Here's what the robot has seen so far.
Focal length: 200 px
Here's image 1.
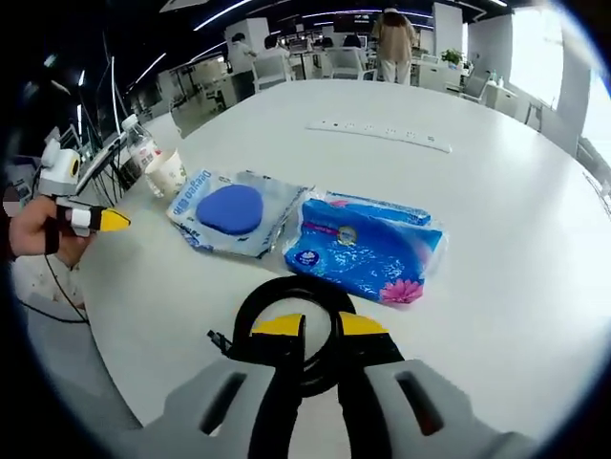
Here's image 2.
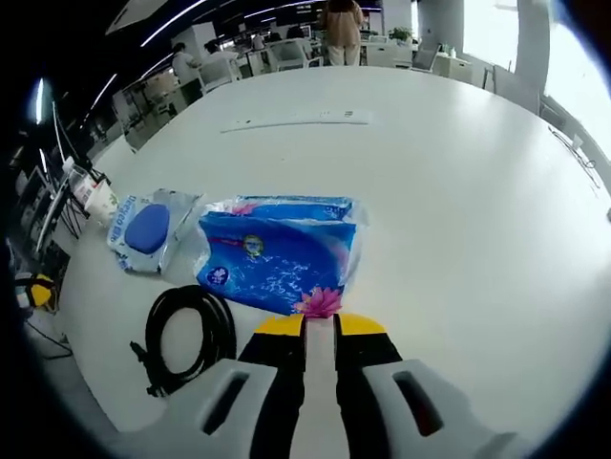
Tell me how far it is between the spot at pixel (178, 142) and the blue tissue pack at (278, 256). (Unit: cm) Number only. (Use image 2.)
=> 45.9
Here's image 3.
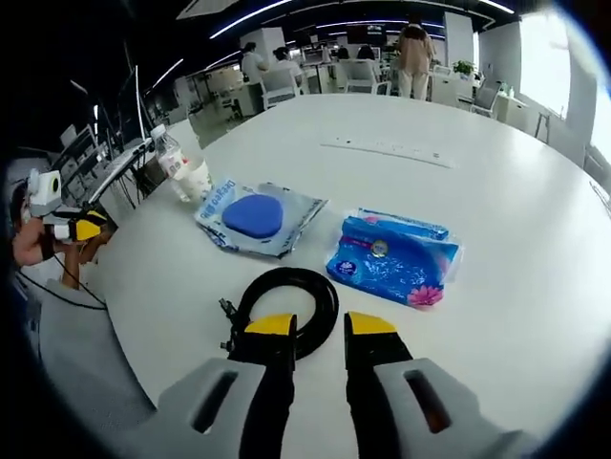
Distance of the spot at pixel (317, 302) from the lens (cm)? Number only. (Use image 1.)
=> 16.4
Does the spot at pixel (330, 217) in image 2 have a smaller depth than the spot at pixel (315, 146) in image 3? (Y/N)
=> Y.
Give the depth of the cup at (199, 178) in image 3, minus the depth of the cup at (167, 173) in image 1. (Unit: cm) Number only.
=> 6.2
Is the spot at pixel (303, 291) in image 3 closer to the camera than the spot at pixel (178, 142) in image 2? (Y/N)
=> Y.
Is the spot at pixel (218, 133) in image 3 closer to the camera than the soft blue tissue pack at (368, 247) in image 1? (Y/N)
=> N.
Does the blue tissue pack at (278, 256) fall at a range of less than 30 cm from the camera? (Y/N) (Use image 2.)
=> Y.
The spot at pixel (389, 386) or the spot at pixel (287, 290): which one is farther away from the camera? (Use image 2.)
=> spot at pixel (287, 290)
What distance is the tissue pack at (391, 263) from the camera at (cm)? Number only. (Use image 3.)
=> 20.0
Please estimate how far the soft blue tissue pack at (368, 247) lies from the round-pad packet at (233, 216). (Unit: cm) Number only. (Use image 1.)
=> 15.9
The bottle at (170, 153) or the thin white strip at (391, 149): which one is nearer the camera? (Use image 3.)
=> bottle
